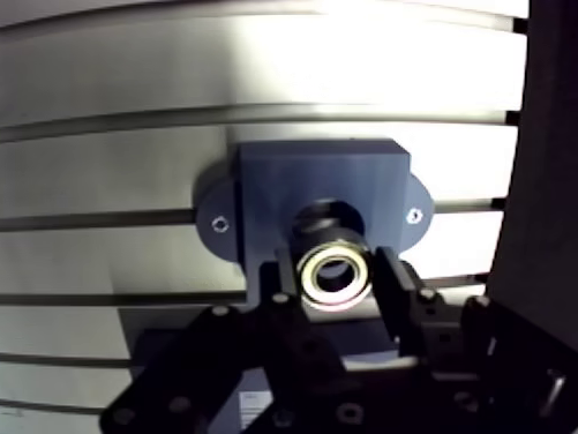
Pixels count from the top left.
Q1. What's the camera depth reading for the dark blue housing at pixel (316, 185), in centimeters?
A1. around 19.0 cm

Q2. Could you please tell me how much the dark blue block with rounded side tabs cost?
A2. Can't tell from the photo.

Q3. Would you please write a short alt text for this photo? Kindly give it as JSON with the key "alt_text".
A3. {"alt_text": "Black gripper fingers around a shiny metal ring, above a dark blue block on a slotted metal surface"}

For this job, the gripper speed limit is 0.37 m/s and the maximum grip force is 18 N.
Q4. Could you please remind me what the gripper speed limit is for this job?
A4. 0.37 m/s

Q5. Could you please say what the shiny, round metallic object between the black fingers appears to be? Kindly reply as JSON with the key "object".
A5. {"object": "a metal ring, resembling a bearing"}

